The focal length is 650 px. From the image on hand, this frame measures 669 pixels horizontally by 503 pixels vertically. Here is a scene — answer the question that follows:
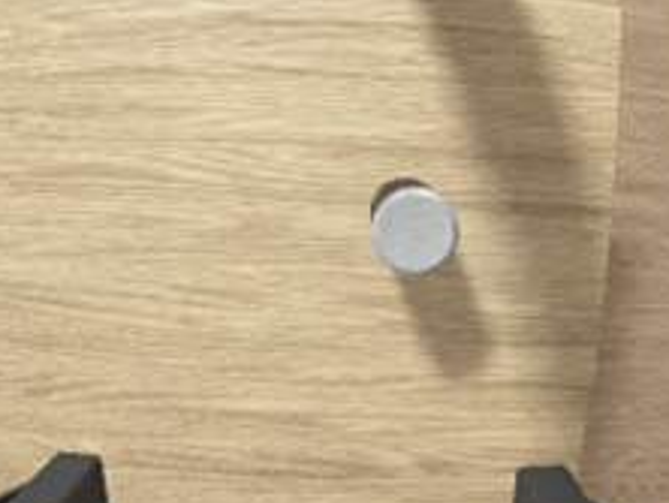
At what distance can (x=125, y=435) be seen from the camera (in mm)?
561

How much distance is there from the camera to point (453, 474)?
1.805 ft

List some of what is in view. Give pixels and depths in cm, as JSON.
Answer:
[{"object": "can", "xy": [411, 227], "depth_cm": 38.2}]

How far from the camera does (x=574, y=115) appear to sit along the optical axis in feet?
1.621

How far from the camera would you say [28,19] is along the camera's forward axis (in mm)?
504

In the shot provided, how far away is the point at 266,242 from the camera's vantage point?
1.722ft

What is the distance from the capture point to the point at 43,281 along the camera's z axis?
54.2 centimetres

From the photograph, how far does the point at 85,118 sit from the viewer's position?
0.516 meters

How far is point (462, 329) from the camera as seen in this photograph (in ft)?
1.732
